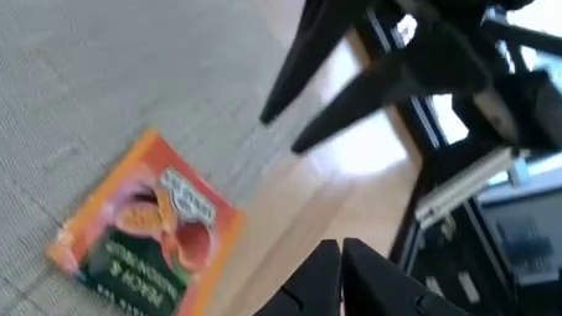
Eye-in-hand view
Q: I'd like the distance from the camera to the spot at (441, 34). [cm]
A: About 16.1 cm.
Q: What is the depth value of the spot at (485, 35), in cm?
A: About 16.3 cm.
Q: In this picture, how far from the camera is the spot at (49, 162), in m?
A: About 0.150 m.
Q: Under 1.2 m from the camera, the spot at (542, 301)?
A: Yes.
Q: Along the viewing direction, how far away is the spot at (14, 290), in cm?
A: About 12.6 cm.
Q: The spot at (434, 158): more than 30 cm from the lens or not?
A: Yes.
